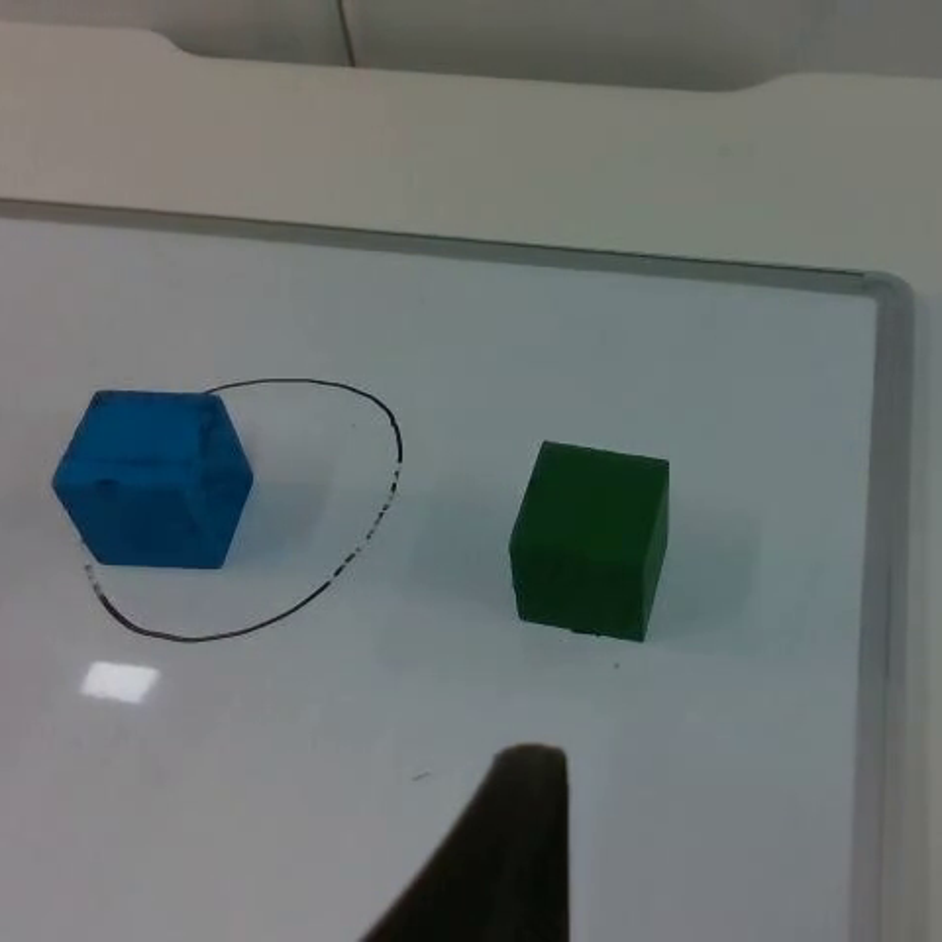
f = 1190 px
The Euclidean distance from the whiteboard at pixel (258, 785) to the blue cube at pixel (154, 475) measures 11.7 cm.
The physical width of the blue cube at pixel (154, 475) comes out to 7.5 cm.
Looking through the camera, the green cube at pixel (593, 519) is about 41.1 cm away.
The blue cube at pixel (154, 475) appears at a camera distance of 43.0 cm.
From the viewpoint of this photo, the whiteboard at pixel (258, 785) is 40.4 cm away.
